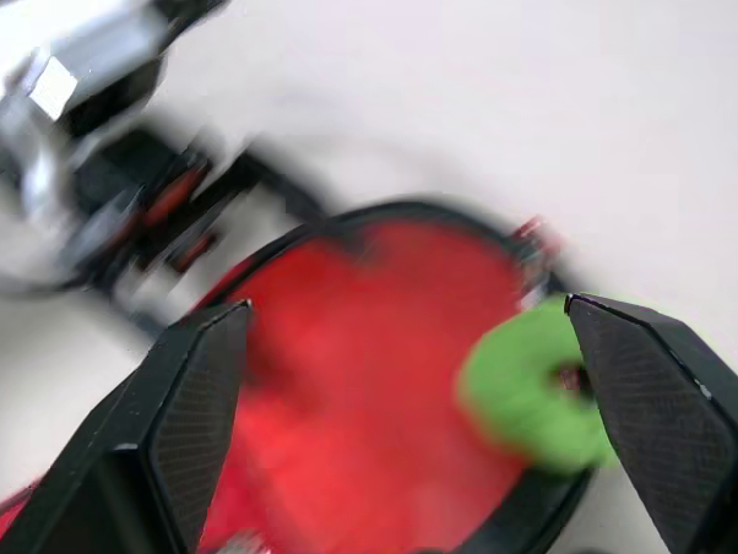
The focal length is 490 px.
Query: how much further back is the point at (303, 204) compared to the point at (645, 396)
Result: Roughly 16 cm.
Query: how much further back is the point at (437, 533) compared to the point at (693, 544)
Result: Roughly 10 cm.
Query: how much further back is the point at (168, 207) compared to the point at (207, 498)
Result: Roughly 11 cm.
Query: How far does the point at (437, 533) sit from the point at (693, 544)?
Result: Roughly 11 cm.
